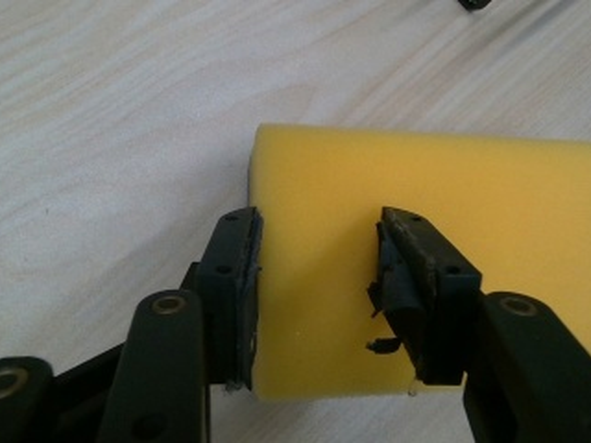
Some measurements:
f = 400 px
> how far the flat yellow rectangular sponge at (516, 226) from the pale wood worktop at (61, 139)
approx. 13.7 cm
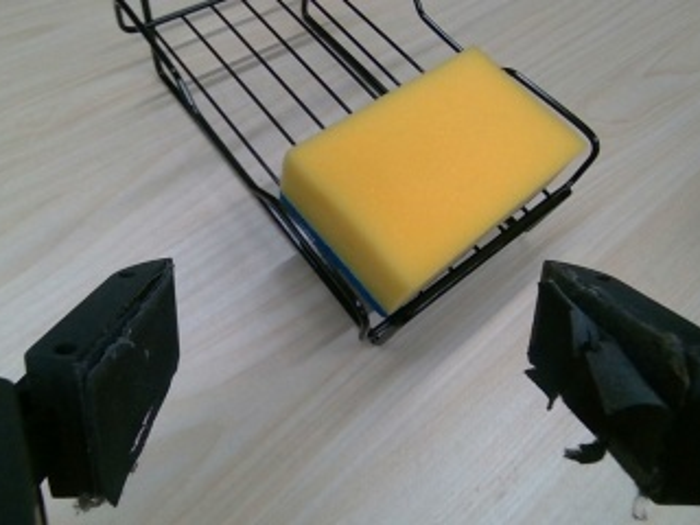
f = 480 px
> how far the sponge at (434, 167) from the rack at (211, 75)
approx. 16.2 cm
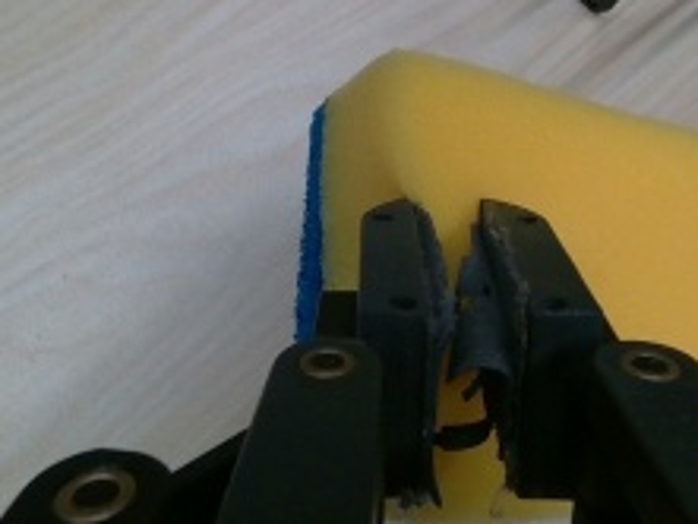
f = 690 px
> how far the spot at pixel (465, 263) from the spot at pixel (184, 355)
approx. 9.3 cm
